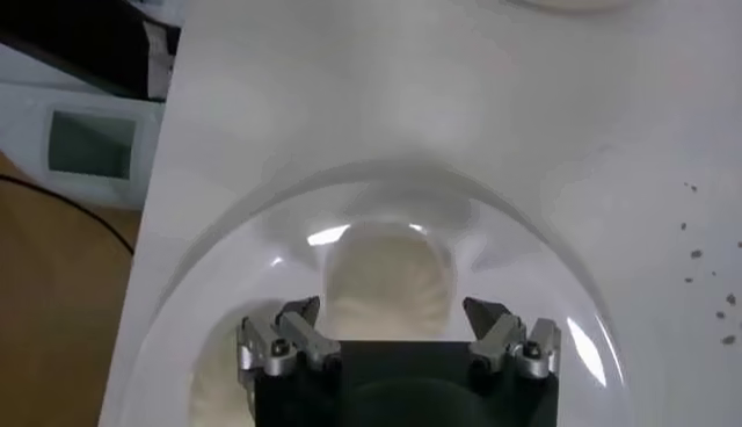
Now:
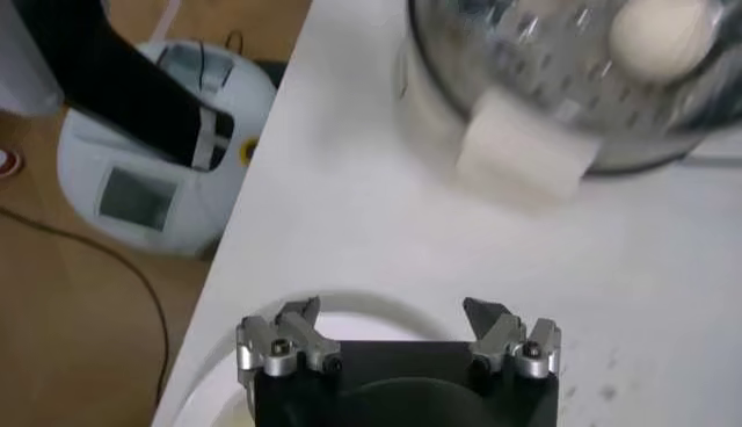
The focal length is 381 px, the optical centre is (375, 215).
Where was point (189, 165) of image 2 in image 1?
[145, 97]
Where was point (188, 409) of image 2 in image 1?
[150, 355]
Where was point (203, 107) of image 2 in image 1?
[149, 22]
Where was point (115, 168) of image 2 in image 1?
[56, 113]
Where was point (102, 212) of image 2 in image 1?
[53, 167]
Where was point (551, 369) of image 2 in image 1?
on the gripper
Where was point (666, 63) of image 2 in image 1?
out of view
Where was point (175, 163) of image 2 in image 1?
[128, 97]
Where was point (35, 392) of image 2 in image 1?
[35, 379]
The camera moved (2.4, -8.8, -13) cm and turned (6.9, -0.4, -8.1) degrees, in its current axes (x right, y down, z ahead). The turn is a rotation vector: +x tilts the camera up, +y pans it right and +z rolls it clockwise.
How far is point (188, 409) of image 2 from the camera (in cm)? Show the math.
Same point in image 1: (150, 355)
Lens distortion: small
Without the rotation = (150, 355) rotated by (-6.9, 0.4, 8.1) degrees = (121, 374)
Parallax in x = 121 − 188 = -67 px
Pixels from centre = 121 − 375 = -254 px
Depth = (focal length × move right − pixels from centre × move ahead) ÷ parallax = (381 × 2.4 − (-254) × (-13)) ÷ (-67) = (914.4 − 3302) ÷ (-67) = -2387.6 ÷ (-67) = 35.6 cm
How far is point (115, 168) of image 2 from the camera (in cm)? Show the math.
Same point in image 1: (56, 113)
Lens distortion: small
Without the rotation = (56, 113) rotated by (-6.9, 0.4, 8.1) degrees = (84, 119)
Parallax in y = 119 − 168 = -49 px
Pixels from centre = 119 − 215 = -96 px
Depth = (focal length × move down − pixels from centre × move ahead) ÷ parallax = (381 × (-8.8) − (-96) × (-13)) ÷ (-49) = (-3352.8 − 1248) ÷ (-49) = -4600.8 ÷ (-49) = 93.9 cm
